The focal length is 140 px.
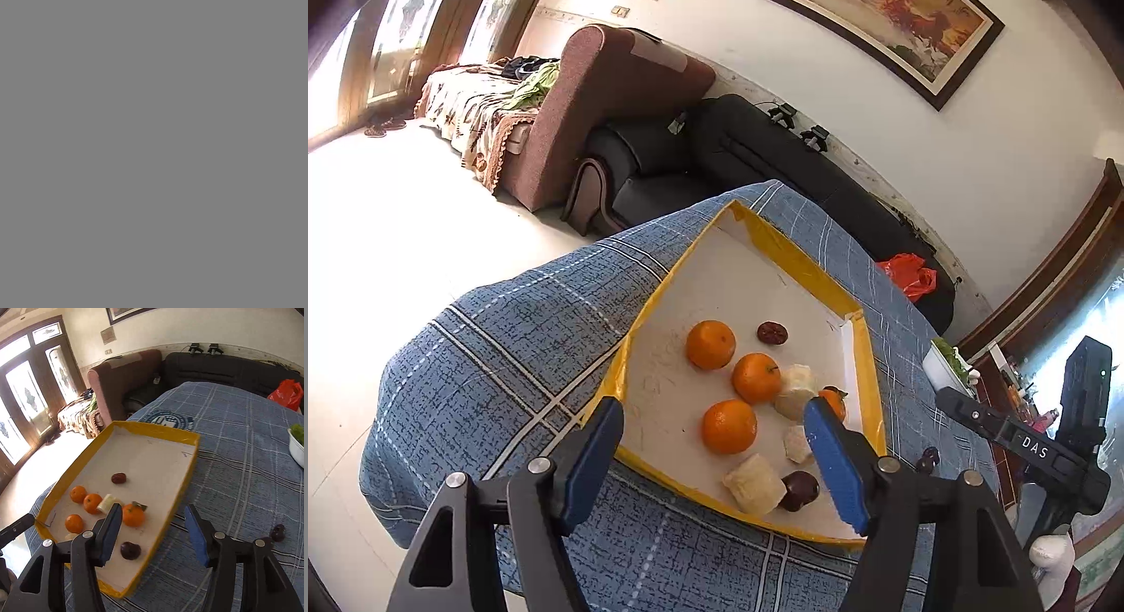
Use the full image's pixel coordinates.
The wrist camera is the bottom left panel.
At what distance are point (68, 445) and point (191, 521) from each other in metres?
2.30

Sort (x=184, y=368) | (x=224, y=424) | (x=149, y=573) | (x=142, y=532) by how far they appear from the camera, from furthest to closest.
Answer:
(x=184, y=368)
(x=224, y=424)
(x=142, y=532)
(x=149, y=573)

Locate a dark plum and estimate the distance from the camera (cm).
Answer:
(131, 550), 16.6 cm

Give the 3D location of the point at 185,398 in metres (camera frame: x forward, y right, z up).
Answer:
(0.501, 0.127, 0.238)

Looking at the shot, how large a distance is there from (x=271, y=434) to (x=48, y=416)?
3.32m

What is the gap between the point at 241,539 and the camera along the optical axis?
163mm

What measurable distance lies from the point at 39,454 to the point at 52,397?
1188 mm

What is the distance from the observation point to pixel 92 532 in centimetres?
7.4

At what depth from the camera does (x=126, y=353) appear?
1768 millimetres

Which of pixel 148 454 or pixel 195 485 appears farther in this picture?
pixel 148 454

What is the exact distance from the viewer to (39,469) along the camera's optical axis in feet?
5.71

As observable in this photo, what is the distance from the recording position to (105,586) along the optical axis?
12.4cm

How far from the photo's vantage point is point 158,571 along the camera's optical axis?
0.16 m

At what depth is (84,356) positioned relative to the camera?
2.16m

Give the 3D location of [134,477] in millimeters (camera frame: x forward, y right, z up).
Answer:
(281, -35, -35)

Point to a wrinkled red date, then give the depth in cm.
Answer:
[119, 478], 26.7 cm

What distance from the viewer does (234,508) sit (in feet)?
0.66

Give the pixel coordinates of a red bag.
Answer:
(287, 394)

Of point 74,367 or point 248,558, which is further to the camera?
point 74,367

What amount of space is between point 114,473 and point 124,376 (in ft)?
4.23
